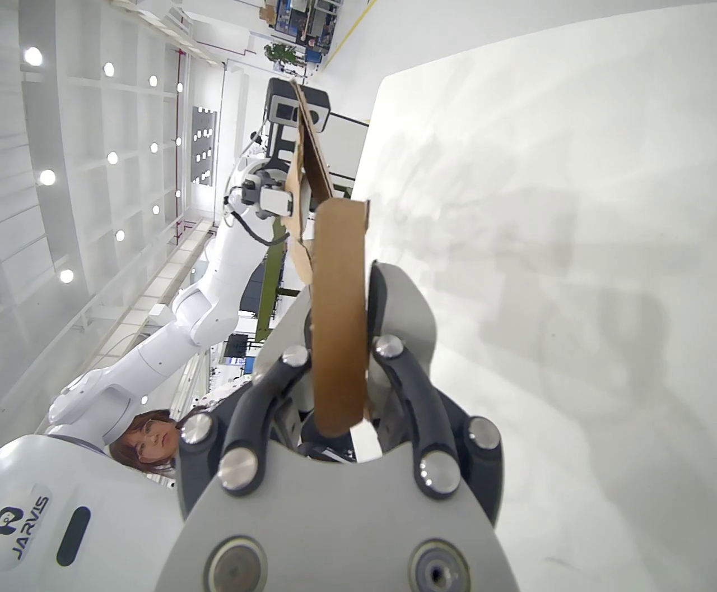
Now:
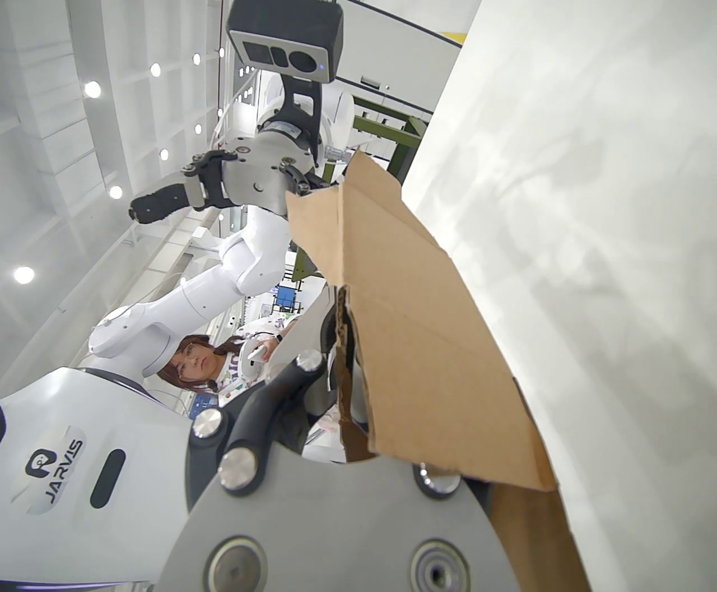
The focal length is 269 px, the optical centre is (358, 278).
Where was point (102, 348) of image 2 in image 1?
[62, 415]
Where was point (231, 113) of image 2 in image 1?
[189, 194]
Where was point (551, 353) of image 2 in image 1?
[442, 337]
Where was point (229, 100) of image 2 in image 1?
[187, 182]
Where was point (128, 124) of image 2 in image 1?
[83, 209]
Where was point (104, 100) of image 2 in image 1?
[59, 186]
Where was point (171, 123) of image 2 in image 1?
[128, 206]
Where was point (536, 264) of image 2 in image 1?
[425, 277]
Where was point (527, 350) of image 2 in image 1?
hidden
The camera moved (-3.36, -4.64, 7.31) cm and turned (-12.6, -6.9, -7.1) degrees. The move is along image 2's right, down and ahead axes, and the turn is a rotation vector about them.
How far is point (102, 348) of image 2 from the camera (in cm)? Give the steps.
Same point in image 1: (62, 415)
Lens distortion: too large to triangulate
Depth ≈ 43.6 cm
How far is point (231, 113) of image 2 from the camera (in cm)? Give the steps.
Same point in image 1: (189, 194)
Lens distortion: small
With the camera's turn undone = (189, 194) rotated by (12.6, 6.9, 7.1) degrees = (232, 112)
Parallax in x = 232 - 231 = 1 px, too small to triangulate
Depth ≈ 571.5 cm
